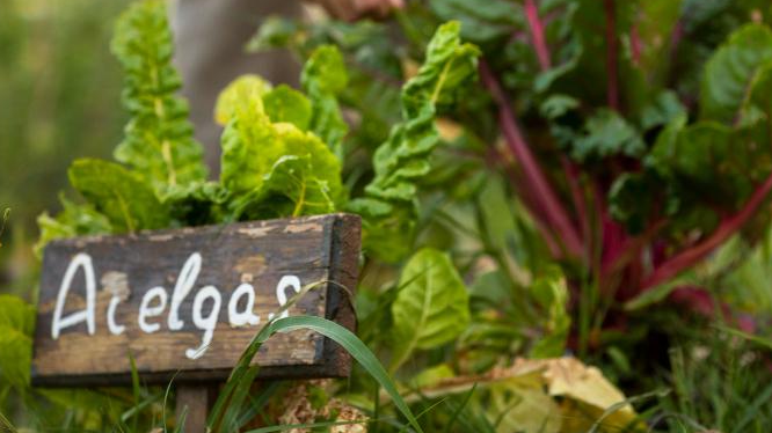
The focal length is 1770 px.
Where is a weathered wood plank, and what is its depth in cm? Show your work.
Position in the image: (195, 302)
Opposite edges: (37, 323), (355, 279)
Span in the image = sqrt((355 - 37)^2 + (323 - 279)^2) = 321 px
Actual span: about 23.3 cm
Distance = focal length * actual span / span in the image = 1770 * 23.3 / 321 = 128.5 cm
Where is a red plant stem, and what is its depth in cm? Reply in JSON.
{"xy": [505, 109], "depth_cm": 153.7}
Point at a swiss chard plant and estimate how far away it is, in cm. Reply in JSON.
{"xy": [656, 64], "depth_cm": 151.0}
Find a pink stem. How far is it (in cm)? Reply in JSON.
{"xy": [757, 193], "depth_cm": 144.0}
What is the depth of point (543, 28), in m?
1.522
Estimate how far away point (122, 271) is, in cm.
132.7
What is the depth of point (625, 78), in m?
1.480
